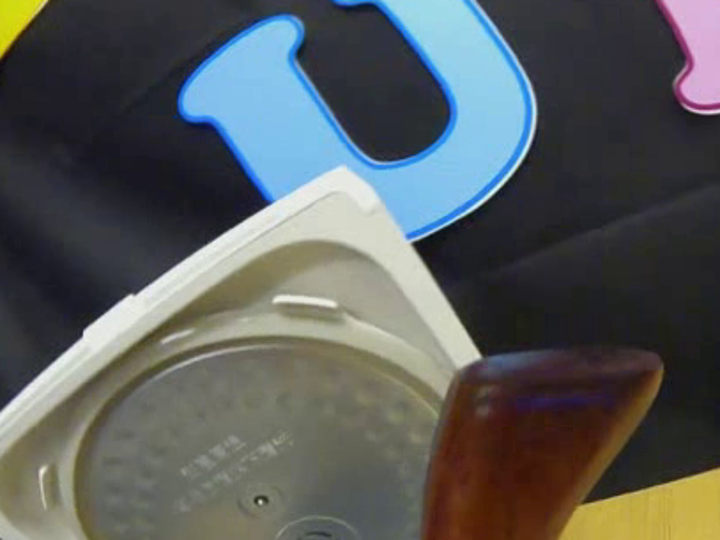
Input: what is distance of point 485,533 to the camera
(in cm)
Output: 8.1 cm
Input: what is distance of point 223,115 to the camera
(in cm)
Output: 55.7 cm
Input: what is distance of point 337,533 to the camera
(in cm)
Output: 23.0 cm
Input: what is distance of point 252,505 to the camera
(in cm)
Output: 22.1 cm
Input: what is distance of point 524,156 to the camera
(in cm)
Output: 47.4 cm
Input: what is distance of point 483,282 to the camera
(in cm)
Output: 53.2 cm
